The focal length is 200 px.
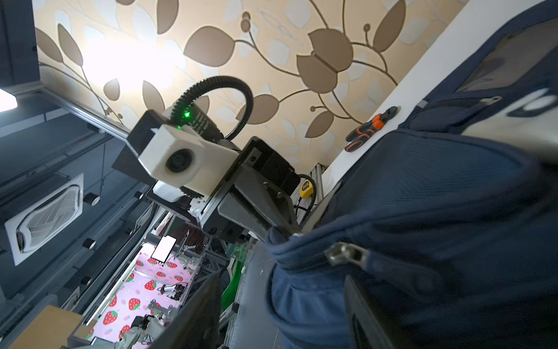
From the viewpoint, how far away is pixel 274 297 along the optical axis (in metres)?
0.16

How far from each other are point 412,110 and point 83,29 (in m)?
0.92

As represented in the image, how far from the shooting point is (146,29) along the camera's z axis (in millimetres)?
585

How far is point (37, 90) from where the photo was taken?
0.76 meters

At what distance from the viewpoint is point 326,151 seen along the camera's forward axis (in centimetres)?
70.9

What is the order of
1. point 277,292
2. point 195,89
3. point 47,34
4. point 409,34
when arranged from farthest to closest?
point 47,34
point 409,34
point 195,89
point 277,292

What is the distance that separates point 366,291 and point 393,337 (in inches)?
0.80

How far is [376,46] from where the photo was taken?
1.741 ft

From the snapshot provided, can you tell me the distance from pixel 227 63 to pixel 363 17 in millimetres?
379

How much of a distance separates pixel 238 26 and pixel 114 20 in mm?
372

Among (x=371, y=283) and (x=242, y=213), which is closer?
(x=371, y=283)

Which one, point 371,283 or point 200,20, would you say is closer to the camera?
point 371,283

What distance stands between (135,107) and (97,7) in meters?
0.27

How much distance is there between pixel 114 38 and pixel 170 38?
186 millimetres

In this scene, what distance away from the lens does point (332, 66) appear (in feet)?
1.86

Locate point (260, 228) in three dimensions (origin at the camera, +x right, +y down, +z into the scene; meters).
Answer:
(-0.016, 0.044, 0.179)

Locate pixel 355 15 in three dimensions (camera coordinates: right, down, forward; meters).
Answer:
(0.191, -0.368, 0.502)

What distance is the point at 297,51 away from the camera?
1.827ft

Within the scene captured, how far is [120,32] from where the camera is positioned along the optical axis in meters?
0.60

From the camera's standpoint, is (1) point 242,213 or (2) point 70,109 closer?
(1) point 242,213

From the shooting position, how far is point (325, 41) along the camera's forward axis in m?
0.54

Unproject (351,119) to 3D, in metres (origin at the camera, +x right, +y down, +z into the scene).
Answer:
(0.229, -0.160, 0.637)

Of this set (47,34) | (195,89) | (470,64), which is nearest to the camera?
(195,89)
